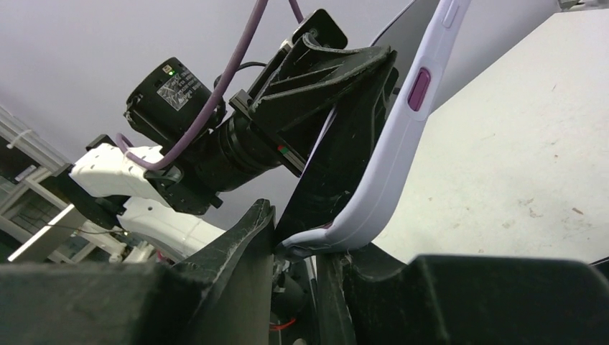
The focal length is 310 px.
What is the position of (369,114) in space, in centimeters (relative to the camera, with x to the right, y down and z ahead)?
(3.2, -2.7, 14.8)

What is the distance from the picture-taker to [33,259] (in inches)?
34.36

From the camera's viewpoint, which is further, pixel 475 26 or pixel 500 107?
pixel 475 26

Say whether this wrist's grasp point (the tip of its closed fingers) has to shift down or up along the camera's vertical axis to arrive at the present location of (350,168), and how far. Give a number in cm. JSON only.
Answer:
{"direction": "up", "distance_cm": 2.0}

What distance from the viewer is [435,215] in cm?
48.4

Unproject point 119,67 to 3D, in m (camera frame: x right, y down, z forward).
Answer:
(-0.371, -0.213, 0.626)

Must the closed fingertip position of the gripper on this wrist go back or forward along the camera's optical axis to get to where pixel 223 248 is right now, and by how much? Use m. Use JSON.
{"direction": "back", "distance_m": 0.060}

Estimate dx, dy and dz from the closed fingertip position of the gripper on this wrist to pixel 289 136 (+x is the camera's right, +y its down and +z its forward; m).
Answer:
(-0.005, -0.040, 0.039)

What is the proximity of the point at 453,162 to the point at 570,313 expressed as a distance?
56.2cm

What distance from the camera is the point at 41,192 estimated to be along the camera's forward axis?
2429 mm

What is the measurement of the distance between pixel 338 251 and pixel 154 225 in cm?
44.1

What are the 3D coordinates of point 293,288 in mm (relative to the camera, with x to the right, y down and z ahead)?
(-15, 192, 514)

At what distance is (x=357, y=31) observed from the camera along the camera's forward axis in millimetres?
659

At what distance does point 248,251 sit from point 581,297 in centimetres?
7.2

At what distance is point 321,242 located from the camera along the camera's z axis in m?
0.095

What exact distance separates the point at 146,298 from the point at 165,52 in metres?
0.696

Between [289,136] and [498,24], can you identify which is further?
[498,24]

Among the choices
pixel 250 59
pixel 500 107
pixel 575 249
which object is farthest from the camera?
pixel 250 59

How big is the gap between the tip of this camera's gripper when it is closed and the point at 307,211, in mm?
15

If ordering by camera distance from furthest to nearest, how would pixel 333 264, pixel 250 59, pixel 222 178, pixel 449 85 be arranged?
pixel 449 85
pixel 250 59
pixel 222 178
pixel 333 264

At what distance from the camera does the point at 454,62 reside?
0.709 metres

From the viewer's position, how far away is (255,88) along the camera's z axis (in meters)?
0.209

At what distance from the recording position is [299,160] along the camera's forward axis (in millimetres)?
197

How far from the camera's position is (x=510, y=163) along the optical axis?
454 millimetres

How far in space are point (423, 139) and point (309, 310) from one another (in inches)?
16.07

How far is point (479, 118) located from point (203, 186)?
520mm
